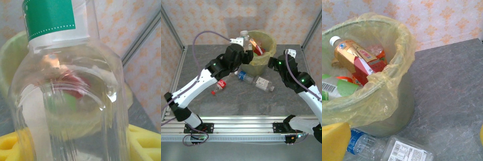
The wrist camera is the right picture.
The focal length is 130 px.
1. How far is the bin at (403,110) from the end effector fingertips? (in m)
0.280 meters.
